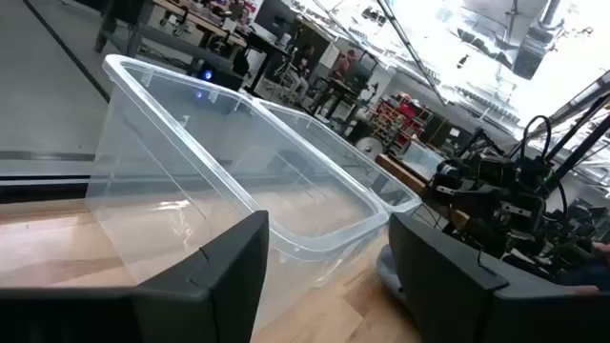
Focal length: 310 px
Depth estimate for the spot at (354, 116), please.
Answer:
4826 millimetres
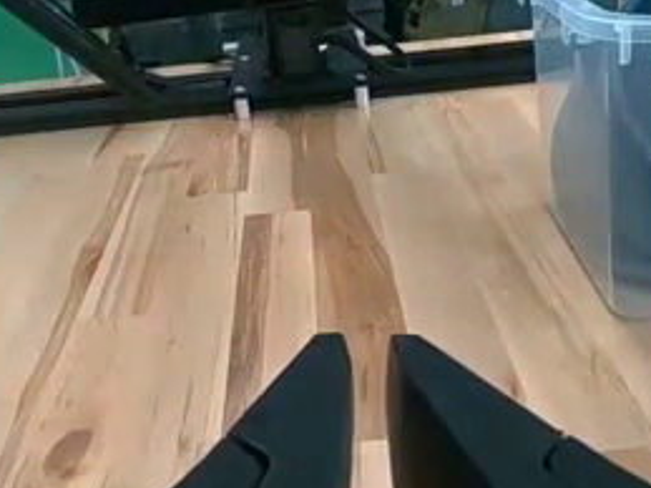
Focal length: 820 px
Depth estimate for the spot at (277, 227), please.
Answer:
524 millimetres
